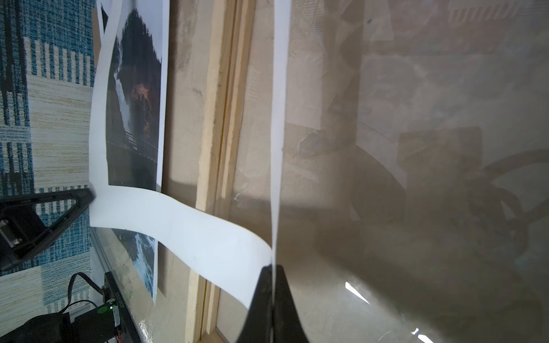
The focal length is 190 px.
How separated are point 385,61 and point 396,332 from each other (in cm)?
11.8

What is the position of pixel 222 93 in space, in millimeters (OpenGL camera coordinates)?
(-35, 50, -137)

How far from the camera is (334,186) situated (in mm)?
105

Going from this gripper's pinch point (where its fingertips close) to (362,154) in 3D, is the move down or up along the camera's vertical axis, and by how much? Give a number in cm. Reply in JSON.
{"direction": "up", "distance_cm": 5.7}

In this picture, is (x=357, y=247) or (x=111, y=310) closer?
(x=357, y=247)

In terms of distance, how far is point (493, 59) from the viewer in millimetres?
67

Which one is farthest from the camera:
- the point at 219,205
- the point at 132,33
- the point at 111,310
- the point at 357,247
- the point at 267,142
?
the point at 111,310

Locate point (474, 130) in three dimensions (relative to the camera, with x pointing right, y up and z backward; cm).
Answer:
(7.5, 1.3, -7.1)

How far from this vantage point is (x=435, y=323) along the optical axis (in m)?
0.081

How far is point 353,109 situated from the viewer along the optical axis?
0.317 feet

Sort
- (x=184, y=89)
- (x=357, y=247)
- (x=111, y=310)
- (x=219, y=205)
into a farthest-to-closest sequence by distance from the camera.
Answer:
(x=111, y=310)
(x=184, y=89)
(x=219, y=205)
(x=357, y=247)

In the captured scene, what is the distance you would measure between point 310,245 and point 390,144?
68 mm

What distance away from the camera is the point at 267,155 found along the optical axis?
0.133 metres

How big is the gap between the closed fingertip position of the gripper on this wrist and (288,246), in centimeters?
3.4

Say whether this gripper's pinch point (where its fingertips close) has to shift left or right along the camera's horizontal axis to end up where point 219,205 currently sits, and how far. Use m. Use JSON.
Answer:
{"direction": "left", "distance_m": 0.041}

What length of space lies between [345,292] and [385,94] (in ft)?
0.318

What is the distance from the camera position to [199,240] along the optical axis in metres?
0.166

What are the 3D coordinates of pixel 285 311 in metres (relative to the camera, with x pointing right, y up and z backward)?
(0.005, -0.046, -0.066)

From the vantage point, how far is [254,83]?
0.449ft

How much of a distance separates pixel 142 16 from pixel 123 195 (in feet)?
0.687

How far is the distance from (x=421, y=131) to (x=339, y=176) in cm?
3.9

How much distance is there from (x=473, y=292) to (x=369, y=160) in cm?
6.0

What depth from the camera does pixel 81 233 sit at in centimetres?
57.6

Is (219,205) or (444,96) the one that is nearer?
(444,96)

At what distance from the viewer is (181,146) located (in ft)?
0.671

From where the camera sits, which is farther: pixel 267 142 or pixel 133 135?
pixel 133 135

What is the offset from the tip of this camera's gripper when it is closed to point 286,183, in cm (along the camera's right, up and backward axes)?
(1.1, 4.2, -3.0)
